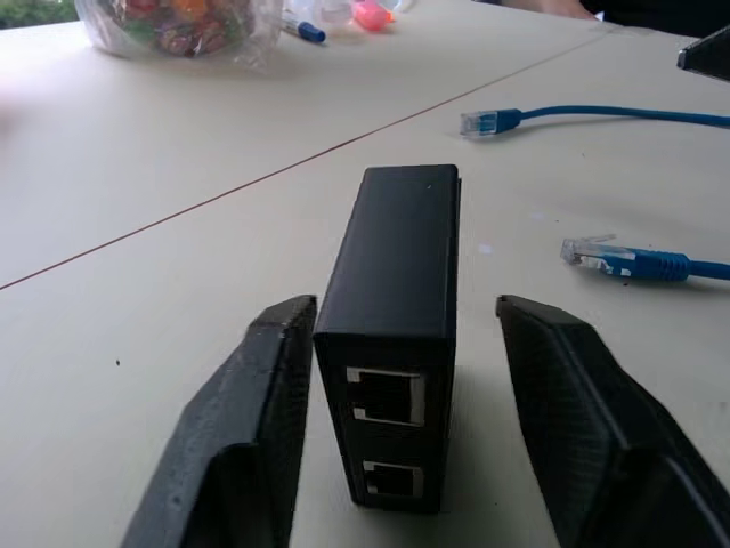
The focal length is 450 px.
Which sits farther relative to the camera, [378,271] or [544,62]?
[544,62]

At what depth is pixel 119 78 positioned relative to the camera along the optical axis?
385 millimetres

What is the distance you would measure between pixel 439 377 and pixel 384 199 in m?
0.048

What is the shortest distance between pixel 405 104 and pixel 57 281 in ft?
0.846

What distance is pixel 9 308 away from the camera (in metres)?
0.166

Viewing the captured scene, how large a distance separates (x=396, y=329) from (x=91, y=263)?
0.164m

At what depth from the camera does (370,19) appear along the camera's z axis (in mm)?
529

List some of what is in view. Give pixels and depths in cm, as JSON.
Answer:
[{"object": "small black box", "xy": [394, 344], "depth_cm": 7.5}]

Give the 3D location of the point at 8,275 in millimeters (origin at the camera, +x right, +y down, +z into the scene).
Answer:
(-144, 0, 179)

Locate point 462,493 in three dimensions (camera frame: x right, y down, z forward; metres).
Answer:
(0.025, 0.055, 0.113)

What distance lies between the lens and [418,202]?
10.4cm

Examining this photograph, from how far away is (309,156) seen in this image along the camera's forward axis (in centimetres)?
26.8

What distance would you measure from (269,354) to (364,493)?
0.056 meters

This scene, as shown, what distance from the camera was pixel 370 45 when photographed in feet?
1.592

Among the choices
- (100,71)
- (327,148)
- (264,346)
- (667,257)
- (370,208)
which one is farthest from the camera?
(100,71)

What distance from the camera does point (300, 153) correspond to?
27.1 cm

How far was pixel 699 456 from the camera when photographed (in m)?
0.060

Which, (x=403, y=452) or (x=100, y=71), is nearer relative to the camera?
(x=403, y=452)
